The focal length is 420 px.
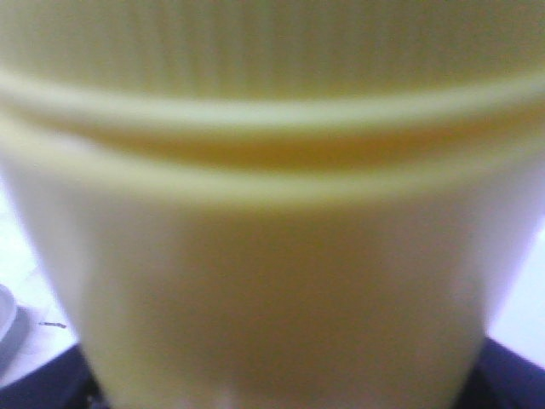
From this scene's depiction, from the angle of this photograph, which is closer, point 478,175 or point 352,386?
point 352,386

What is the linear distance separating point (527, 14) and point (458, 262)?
0.518 feet

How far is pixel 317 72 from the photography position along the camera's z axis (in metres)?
0.187

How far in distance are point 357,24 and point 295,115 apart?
5.1 cm

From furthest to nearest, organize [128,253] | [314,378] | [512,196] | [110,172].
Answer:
[512,196] > [110,172] > [128,253] > [314,378]

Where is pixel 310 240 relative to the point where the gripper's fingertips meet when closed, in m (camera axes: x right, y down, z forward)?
(0.009, -0.018, 0.008)

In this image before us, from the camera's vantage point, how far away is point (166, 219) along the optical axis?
0.447 feet

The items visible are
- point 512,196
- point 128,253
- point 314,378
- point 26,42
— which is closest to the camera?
point 314,378

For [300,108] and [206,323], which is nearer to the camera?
[206,323]

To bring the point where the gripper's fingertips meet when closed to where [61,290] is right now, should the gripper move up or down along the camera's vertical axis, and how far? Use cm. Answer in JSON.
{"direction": "down", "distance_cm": 2.0}

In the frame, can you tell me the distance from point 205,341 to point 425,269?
77 mm

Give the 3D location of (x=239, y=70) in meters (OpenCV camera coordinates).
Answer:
(-0.014, -0.056, 0.189)

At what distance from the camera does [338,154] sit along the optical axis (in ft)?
0.521

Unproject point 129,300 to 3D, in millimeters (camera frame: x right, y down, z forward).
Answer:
(-38, 29, 115)

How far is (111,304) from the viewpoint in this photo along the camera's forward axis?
117 millimetres

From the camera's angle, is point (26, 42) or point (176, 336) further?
point (26, 42)

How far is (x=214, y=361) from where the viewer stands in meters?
0.092

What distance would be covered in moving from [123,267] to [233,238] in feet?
0.112

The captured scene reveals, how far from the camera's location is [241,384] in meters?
0.077

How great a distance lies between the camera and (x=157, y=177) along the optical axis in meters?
0.153

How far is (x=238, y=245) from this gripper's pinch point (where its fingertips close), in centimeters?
2.2

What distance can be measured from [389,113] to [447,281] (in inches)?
3.21

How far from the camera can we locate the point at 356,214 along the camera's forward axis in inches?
5.30

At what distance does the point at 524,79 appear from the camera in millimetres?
332

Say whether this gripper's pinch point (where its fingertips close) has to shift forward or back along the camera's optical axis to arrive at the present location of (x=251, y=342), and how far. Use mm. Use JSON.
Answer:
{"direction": "back", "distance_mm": 25}

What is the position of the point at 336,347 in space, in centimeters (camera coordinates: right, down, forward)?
(1.7, 3.8, 10.4)

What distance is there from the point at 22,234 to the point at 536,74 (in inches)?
12.69
